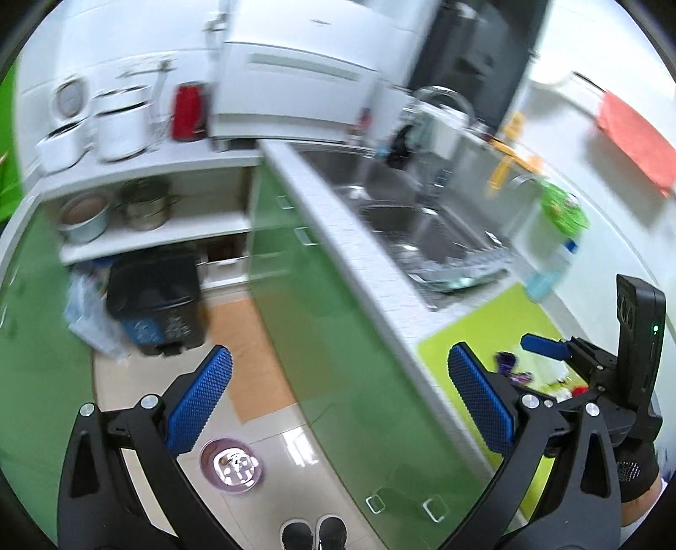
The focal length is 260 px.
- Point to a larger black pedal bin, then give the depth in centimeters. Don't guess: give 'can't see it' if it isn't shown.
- <154, 303>, 74.8 cm
